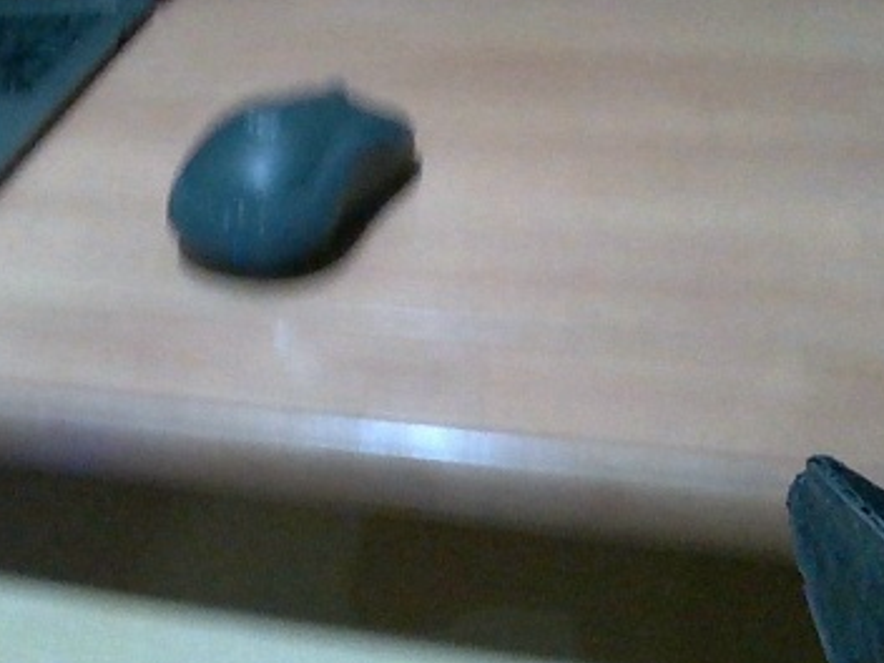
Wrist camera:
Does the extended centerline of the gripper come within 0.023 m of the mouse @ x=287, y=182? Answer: Nope.
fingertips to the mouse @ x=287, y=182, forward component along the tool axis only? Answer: The gripper's remaining advance to be level with the mouse @ x=287, y=182 is 191 mm.
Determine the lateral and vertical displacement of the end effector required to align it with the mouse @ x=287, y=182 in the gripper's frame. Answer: The sideways and vertical offset from the gripper's axis to the mouse @ x=287, y=182 is 11 mm left and 55 mm down.
